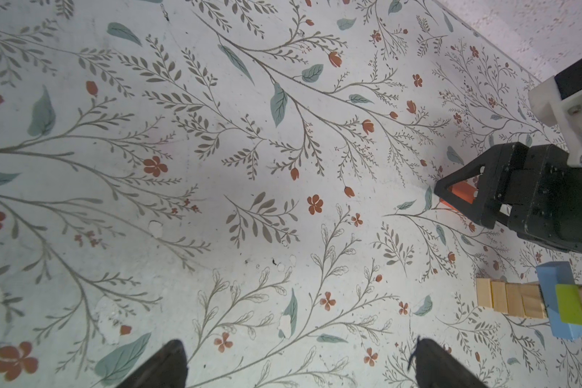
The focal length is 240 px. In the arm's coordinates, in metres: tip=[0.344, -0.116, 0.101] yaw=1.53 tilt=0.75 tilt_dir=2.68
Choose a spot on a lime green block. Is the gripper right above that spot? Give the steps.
Lime green block: at (571, 311)
Where the gripper would land: (254, 313)
Error right in the picture: about 0.246 m
Error up in the picture: about -0.002 m
Picture right, in the arm's axes = (cos(yaw), sin(yaw)) = (cos(1.53), sin(1.53)) = (0.041, 0.999)
Picture up, in the arm's axes = (-sin(yaw), cos(yaw)) = (-0.999, 0.041)
Move = error right * picture right + error up * picture up = 0.246 * (0.041, 0.999) + (-0.002) * (-0.999, 0.041) = (0.012, 0.246) m
New position = tip + move = (0.344, -0.116) + (0.012, 0.246) = (0.356, 0.130) m
Distance to move = sqrt(0.012^2 + 0.246^2) = 0.246 m
Lined up (within 0.02 m)? 0.246 >= 0.02, so no
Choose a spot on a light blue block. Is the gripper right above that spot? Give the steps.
Light blue block: at (554, 273)
Where the gripper would land: (254, 313)
Error right in the picture: about 0.256 m
Error up in the picture: about 0.025 m
Picture right, in the arm's axes = (cos(yaw), sin(yaw)) = (cos(1.53), sin(1.53)) = (0.041, 0.999)
Picture up, in the arm's axes = (-sin(yaw), cos(yaw)) = (-0.999, 0.041)
Move = error right * picture right + error up * picture up = 0.256 * (0.041, 0.999) + 0.025 * (-0.999, 0.041) = (-0.014, 0.257) m
New position = tip + move = (0.344, -0.116) + (-0.014, 0.257) = (0.330, 0.141) m
Distance to move = sqrt((-0.014)^2 + 0.257^2) = 0.257 m
Lined up (within 0.02 m)? 0.257 >= 0.02, so no
